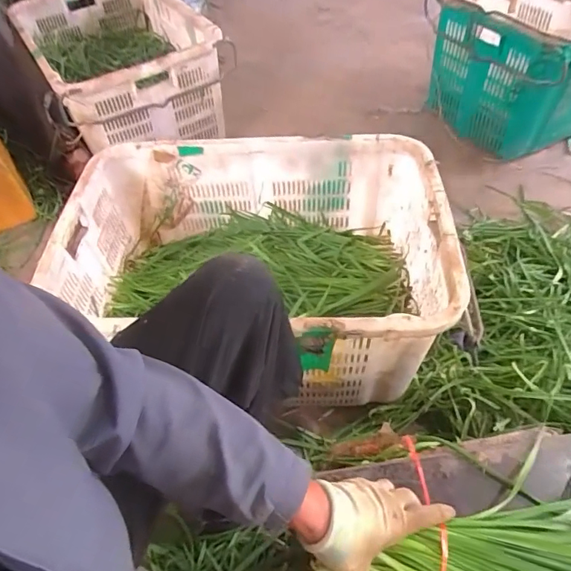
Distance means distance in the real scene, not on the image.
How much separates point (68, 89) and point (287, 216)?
1.960ft

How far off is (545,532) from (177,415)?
0.42m

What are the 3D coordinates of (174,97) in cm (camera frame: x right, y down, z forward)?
(-30.2, -51.0, 124.3)

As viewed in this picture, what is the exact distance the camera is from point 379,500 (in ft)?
1.61

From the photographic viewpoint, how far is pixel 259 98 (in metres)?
1.60

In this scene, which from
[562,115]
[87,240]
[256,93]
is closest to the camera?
[87,240]

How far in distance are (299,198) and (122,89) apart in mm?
500

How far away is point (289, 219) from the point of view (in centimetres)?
107.4

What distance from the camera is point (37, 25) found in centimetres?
146.8

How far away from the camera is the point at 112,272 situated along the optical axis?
0.96 meters

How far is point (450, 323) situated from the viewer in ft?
2.12

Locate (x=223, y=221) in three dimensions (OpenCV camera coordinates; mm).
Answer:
(-149, -151, 1086)

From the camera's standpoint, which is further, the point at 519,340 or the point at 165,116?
the point at 165,116

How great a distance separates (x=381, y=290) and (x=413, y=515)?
1.618ft

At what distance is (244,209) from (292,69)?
35.04 inches

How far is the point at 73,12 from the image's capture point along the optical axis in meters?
1.50

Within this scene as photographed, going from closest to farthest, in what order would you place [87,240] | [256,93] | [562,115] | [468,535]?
[468,535] < [87,240] < [562,115] < [256,93]

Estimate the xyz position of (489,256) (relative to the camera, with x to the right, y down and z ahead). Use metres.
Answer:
(0.516, -0.074, 1.165)

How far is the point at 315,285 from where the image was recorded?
0.92 metres

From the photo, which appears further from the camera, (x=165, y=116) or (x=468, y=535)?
(x=165, y=116)

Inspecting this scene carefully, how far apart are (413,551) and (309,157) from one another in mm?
734

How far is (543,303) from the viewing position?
96.8 centimetres

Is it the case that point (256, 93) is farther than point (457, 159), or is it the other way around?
point (256, 93)
